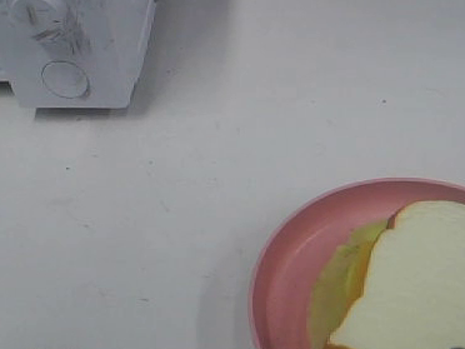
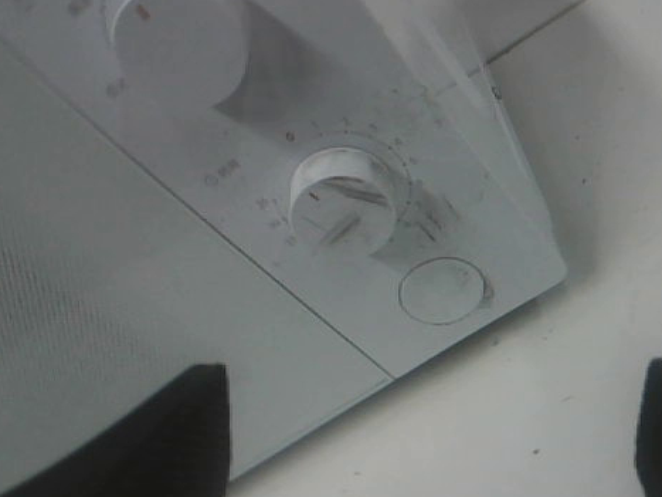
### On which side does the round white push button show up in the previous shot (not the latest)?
Left

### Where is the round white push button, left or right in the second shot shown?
Right

